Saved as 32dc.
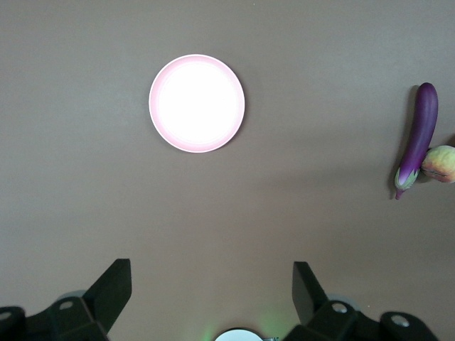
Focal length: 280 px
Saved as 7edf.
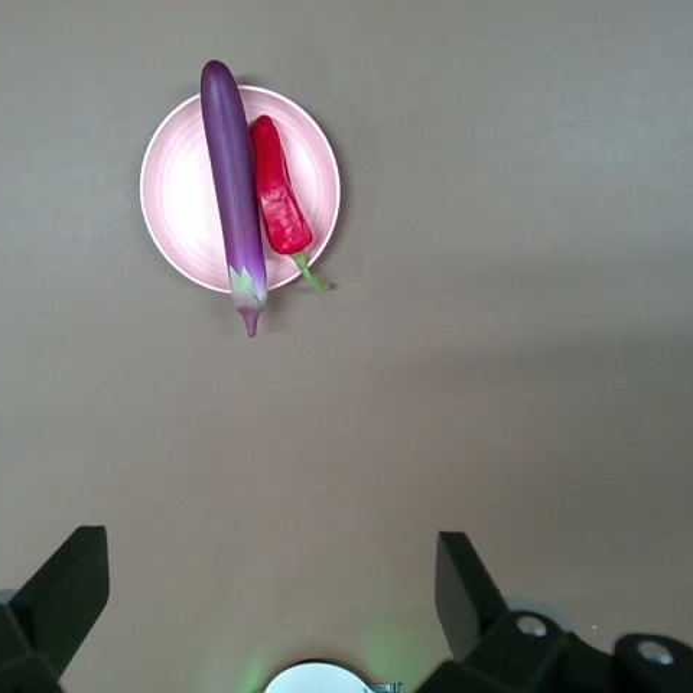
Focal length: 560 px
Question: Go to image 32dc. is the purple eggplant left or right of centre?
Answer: right

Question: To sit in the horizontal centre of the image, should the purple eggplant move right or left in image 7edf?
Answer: right

